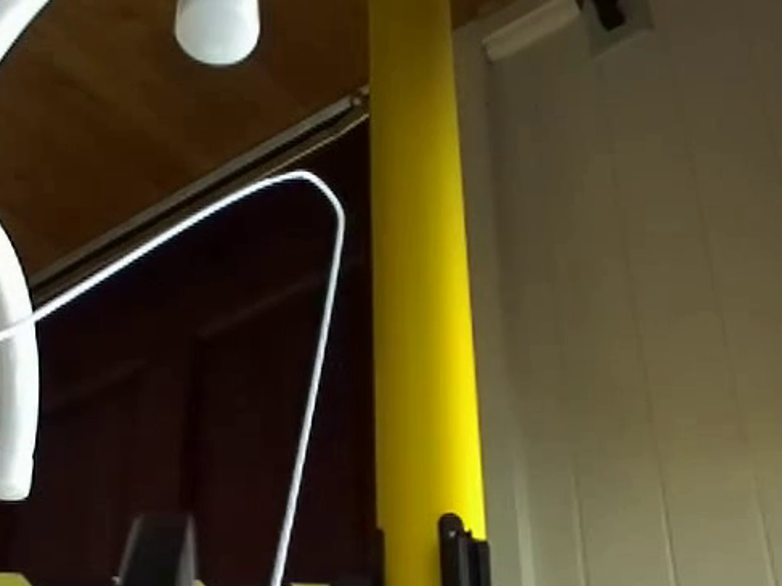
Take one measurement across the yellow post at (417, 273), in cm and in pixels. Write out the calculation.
Real span ≈ 6.3 cm
Edge pixels: (374, 274), (468, 272)
Span in pixels = √((468 - 374)² + (274 - 272)²) = 94 px
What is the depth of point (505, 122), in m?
1.482
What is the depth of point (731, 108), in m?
1.274
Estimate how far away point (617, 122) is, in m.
1.368
